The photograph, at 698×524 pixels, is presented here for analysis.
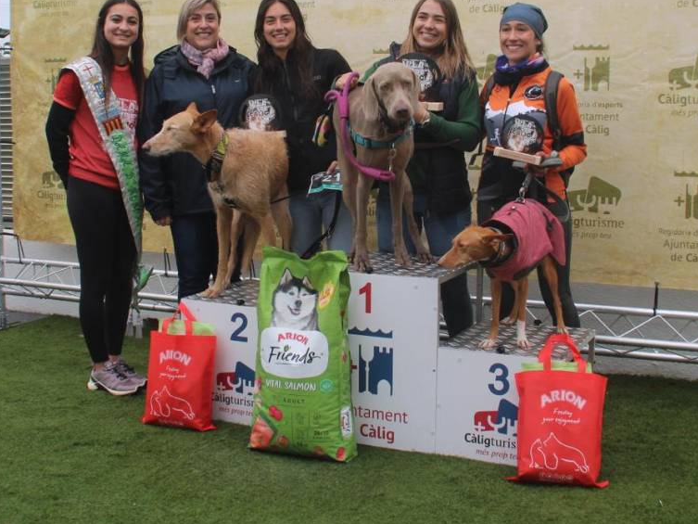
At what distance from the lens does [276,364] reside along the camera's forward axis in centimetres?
337

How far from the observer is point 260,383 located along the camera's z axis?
11.3 feet

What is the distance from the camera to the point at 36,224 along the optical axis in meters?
5.89

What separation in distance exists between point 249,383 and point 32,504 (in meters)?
1.06

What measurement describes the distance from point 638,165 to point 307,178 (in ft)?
5.91

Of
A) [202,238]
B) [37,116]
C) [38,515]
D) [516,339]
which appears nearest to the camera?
[38,515]

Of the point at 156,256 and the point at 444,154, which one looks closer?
the point at 444,154

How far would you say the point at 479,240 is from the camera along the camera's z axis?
3262mm

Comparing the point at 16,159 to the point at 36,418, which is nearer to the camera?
the point at 36,418

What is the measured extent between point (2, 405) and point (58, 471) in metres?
1.00

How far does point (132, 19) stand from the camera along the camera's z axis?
3.98m

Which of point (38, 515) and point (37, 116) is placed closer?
point (38, 515)

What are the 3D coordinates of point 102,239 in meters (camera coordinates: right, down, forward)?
(-1.21, -0.11, 4.05)

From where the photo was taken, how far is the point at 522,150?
12.1ft

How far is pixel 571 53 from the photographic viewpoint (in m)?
4.44

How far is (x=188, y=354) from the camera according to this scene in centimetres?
367

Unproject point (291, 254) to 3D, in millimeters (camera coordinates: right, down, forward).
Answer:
(-235, -32, 3384)

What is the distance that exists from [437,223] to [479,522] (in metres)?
1.46

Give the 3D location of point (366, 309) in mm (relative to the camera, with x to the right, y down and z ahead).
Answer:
(74, 198, 3535)

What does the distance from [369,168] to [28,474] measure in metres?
1.83

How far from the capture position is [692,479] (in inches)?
131

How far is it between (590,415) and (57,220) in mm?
4121

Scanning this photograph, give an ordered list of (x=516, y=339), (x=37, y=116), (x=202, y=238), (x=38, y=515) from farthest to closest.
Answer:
(x=37, y=116) → (x=202, y=238) → (x=516, y=339) → (x=38, y=515)
